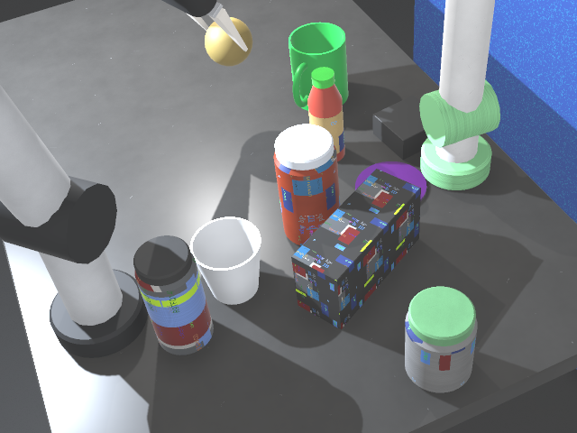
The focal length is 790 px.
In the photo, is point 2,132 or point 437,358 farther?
point 437,358

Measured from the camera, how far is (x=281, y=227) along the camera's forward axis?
1.04 m

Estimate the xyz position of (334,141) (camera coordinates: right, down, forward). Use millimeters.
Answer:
(64, -104, 1091)

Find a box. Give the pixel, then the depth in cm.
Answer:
[357,247], 88.4 cm

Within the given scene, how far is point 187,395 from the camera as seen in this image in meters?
0.88

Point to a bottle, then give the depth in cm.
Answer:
(327, 106), 104.7 cm

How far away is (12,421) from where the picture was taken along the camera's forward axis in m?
1.80

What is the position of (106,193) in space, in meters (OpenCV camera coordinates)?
(-0.189, -0.024, 0.823)

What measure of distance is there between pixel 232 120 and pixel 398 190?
36.2 centimetres

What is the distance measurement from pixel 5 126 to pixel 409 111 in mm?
610

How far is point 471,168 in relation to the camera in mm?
1035

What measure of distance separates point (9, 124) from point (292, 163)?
13.15 inches

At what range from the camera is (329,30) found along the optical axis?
1.18 metres

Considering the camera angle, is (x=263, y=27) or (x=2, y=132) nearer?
(x=2, y=132)

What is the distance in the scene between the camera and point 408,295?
94.5 centimetres

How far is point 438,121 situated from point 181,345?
0.42 m

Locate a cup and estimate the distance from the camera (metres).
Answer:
[227, 252], 0.980 metres

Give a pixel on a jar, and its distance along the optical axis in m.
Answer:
(173,294), 0.832 m

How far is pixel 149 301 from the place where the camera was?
84.7cm

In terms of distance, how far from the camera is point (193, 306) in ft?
2.83

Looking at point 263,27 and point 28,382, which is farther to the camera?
point 28,382
